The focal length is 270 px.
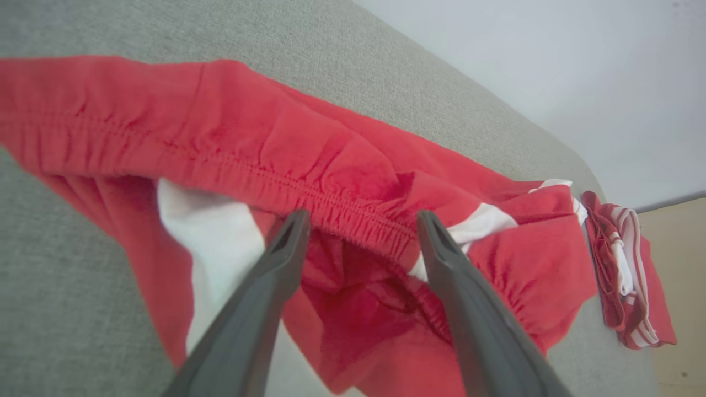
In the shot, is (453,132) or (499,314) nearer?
(499,314)

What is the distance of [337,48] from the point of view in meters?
0.19

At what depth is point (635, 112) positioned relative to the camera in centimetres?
57.3

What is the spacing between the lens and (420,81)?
0.779 ft

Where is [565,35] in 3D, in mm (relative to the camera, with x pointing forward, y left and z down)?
(432, -359, -300)

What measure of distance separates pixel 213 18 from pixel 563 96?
67.8 centimetres

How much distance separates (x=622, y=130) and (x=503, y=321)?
34.44 inches

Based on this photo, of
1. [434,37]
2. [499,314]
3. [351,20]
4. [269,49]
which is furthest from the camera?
[434,37]

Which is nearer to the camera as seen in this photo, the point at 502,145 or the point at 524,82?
the point at 502,145

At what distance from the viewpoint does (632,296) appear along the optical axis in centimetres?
28.0

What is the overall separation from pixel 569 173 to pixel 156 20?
513 mm

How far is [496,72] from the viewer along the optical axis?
505 millimetres

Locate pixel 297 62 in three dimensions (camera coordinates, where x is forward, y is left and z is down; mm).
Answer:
(162, 35, -92)

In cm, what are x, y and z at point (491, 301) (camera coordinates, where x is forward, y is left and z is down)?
(6.8, -3.5, 2.3)

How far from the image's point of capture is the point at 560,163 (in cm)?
40.1

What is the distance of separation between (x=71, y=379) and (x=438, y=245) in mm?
125

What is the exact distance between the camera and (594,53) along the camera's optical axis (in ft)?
1.50

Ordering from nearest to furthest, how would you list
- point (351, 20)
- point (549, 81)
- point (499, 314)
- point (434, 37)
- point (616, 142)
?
point (499, 314), point (351, 20), point (434, 37), point (549, 81), point (616, 142)

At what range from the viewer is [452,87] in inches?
10.69

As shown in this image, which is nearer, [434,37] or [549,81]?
[434,37]

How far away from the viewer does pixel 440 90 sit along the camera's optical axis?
0.25 meters

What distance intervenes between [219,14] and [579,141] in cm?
84.9

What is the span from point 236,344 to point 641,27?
0.70 meters
